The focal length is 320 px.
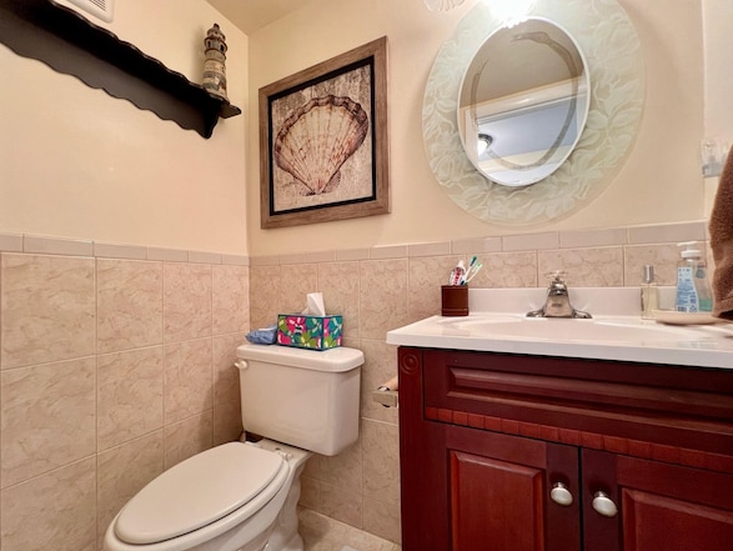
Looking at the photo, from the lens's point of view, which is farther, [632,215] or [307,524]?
[307,524]

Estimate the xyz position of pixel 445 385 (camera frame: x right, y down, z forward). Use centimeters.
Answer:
(16, 22, 63)

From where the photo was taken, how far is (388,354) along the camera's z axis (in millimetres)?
1161

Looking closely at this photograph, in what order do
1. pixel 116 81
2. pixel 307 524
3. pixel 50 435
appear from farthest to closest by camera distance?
1. pixel 307 524
2. pixel 116 81
3. pixel 50 435

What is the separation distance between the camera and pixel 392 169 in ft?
3.89

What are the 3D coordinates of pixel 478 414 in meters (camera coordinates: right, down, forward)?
(0.21, 0.26, 0.60)

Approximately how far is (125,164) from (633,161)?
61.3 inches

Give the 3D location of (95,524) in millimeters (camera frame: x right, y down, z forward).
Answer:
(-833, 764, 940)

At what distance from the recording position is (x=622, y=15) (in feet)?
2.90

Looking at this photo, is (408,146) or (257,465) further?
(408,146)

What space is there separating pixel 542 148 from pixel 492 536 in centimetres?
100

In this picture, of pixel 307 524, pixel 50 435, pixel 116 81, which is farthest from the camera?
pixel 307 524

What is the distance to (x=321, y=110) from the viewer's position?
1319mm

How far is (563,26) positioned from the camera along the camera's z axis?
0.95m

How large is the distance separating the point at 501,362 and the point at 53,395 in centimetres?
119

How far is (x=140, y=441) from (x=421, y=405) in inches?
40.2

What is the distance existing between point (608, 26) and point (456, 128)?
0.45m

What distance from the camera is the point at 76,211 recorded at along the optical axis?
94 centimetres

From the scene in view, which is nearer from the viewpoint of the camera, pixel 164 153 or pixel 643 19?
pixel 643 19

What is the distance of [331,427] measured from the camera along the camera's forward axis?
1038 mm

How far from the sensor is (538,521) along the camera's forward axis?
55 centimetres

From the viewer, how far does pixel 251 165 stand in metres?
1.51

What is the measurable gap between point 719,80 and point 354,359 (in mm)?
1217
